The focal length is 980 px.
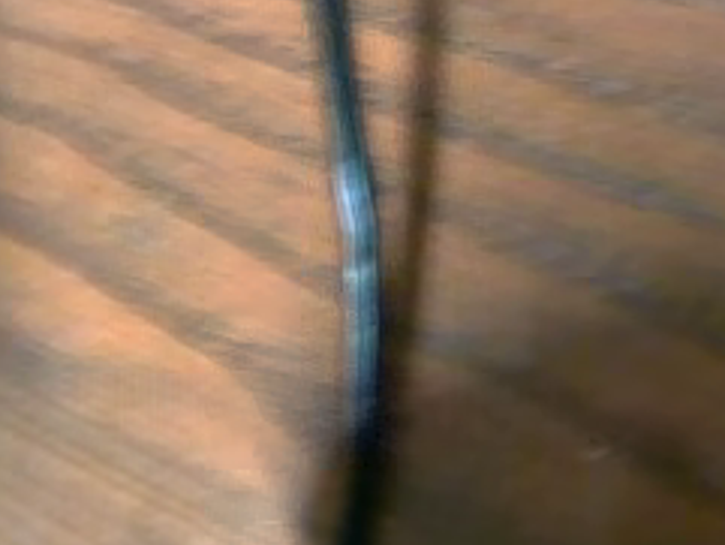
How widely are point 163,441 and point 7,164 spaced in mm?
54

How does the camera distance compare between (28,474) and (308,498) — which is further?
(28,474)

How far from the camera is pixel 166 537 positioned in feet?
0.426

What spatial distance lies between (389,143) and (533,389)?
3.6 cm

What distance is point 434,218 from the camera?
0.388ft

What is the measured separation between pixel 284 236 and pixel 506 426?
0.128 feet

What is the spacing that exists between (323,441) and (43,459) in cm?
4.7

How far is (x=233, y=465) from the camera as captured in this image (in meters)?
0.127

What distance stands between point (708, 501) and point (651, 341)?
1.8 cm

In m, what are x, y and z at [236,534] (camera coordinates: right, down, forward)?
(-0.016, 0.034, 0.125)

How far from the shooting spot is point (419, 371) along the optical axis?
116 millimetres

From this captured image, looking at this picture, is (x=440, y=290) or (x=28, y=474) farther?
(x=28, y=474)

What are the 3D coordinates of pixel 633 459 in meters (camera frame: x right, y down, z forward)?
(0.029, 0.020, 0.103)

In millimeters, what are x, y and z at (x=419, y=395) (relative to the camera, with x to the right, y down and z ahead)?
(7, 15, 116)

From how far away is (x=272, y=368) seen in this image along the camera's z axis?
0.126 m

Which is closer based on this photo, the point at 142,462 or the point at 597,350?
the point at 597,350

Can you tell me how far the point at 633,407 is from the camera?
0.104m

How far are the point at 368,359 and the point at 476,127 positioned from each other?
3.1 centimetres

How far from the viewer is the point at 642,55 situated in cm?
10.9

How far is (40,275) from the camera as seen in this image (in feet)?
0.485

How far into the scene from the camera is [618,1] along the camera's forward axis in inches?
4.39
